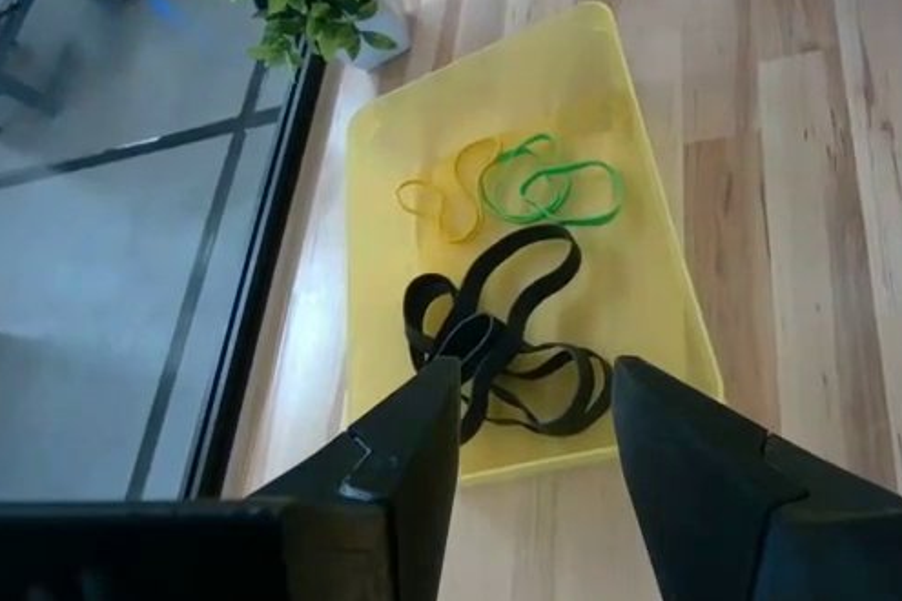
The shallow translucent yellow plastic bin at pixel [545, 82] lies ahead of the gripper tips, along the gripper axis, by 12.5 inches.
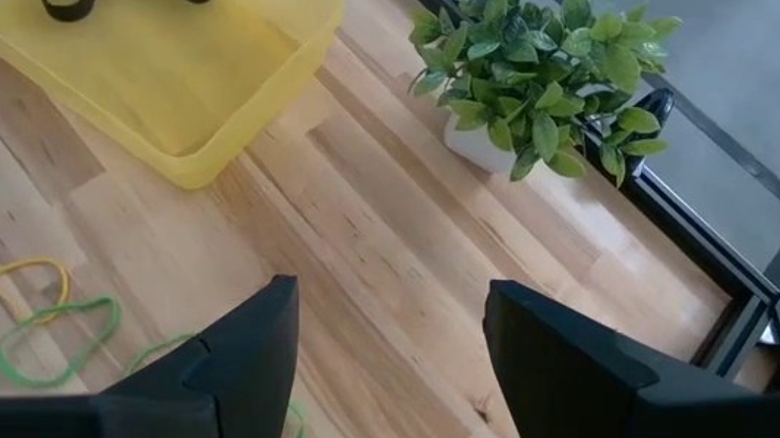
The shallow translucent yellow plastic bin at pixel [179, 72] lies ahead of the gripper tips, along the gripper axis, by 11.7 inches.
